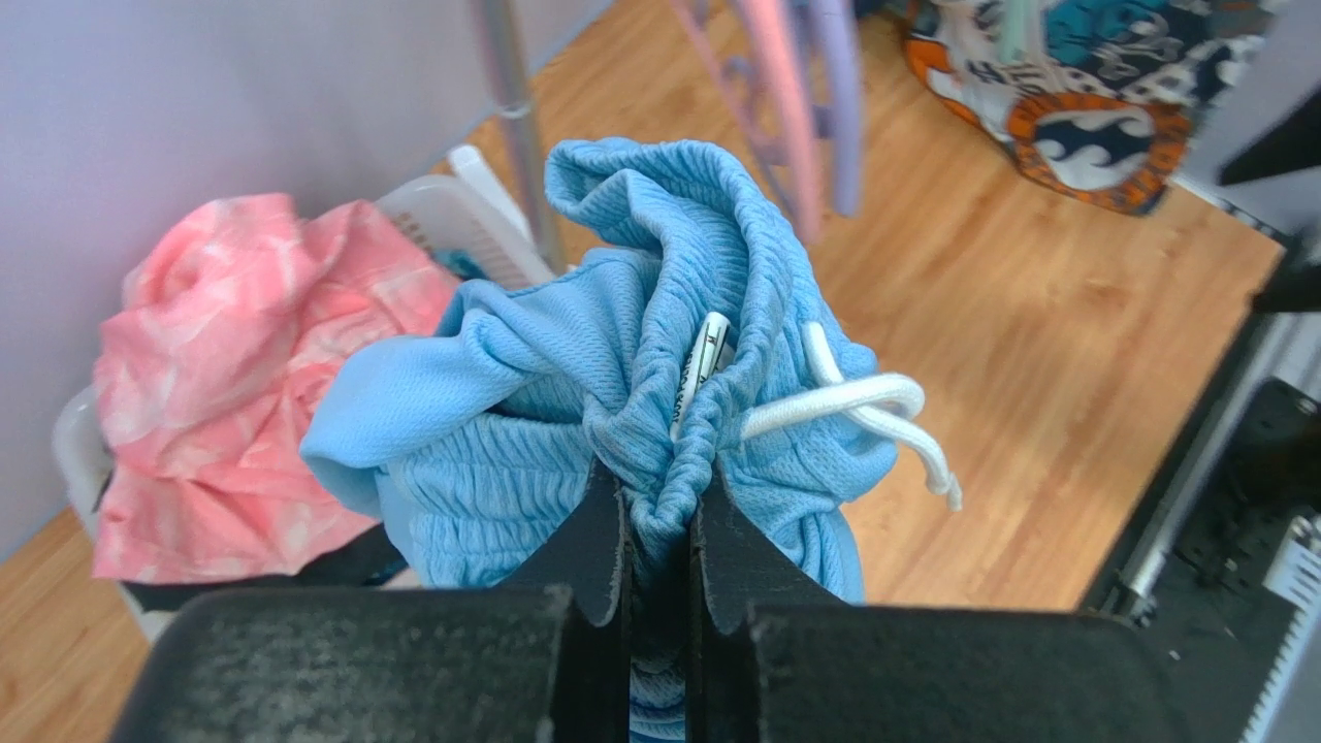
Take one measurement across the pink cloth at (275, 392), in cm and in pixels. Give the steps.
Physical span ≈ 26.8 cm
Edge pixels: (275, 194), (275, 573)
Span in the image = 573 - 194 = 379 px
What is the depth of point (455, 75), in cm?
62.1
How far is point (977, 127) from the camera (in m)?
0.69
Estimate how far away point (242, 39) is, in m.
0.44
